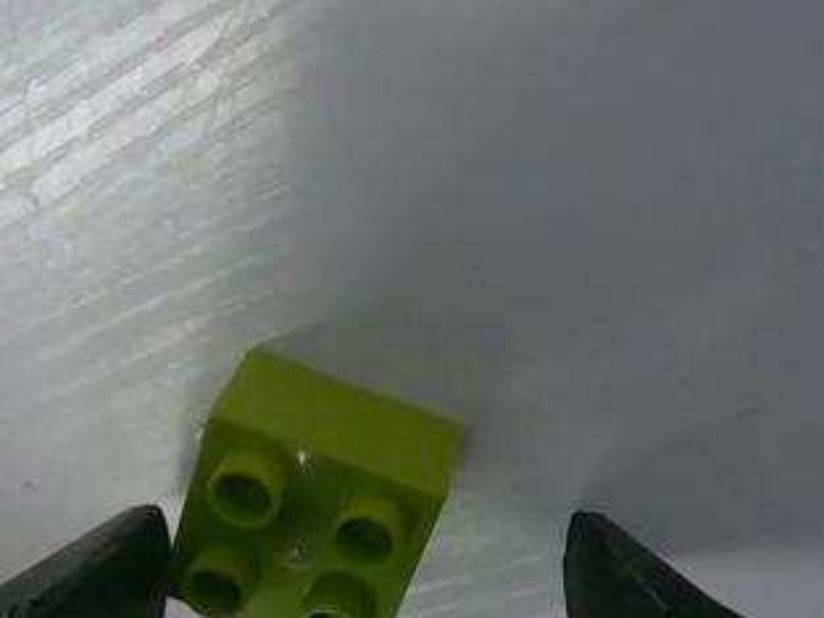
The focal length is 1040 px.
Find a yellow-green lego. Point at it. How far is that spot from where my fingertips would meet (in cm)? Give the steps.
Where the fingertips would meet: pixel (362, 535), depth ≈ 14.9 cm
Yellow-green lego: pixel (322, 477), depth ≈ 13.0 cm
Ahead = object depth - fingertip depth = 13.0 - 14.9 = -1.9 cm
Right of the fingertips ≈ -0.4 cm
Down from the fingertips ≈ -1.0 cm
Total distance = √(ahead² + right² + down²) = √((-1.9)² + (-0.4)² + (-1.0)²) = 2.2 cm
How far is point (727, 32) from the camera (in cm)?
11.5
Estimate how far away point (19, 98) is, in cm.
13.1
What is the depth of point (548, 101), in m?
0.122
